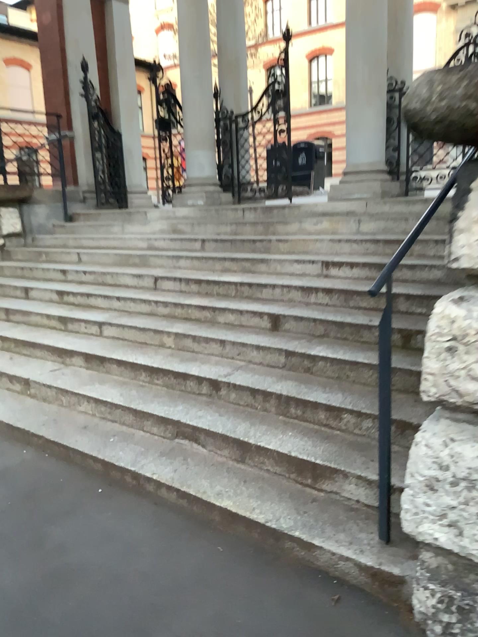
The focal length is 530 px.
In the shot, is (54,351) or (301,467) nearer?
(301,467)

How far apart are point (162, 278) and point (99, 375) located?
1.30m

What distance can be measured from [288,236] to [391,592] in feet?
10.8

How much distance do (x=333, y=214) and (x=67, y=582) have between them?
3844 mm

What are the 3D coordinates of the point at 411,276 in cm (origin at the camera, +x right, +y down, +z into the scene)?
(118, -24, 363)

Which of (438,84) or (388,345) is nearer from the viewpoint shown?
(438,84)

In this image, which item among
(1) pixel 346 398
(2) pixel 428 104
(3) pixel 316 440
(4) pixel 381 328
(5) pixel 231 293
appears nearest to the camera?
(2) pixel 428 104

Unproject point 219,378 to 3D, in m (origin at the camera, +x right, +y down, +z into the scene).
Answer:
(-0.11, 0.40, 3.21)

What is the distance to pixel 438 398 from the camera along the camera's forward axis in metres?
1.63

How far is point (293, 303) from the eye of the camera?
3705mm

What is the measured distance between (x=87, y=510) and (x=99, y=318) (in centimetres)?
212

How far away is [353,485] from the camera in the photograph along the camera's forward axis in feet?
7.68

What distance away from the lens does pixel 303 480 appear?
8.03 ft

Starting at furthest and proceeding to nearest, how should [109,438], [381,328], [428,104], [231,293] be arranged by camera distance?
[231,293] > [109,438] > [381,328] > [428,104]

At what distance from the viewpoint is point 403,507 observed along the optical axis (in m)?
1.74

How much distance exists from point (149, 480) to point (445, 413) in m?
1.53

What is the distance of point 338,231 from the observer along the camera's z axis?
457 cm

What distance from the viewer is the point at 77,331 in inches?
171

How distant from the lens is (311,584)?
2.03m

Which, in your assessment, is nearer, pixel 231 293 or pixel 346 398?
pixel 346 398

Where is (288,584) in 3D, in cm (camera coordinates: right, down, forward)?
(19, 104, 203)

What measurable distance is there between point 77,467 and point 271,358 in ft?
4.22

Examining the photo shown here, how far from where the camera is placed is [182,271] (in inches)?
183
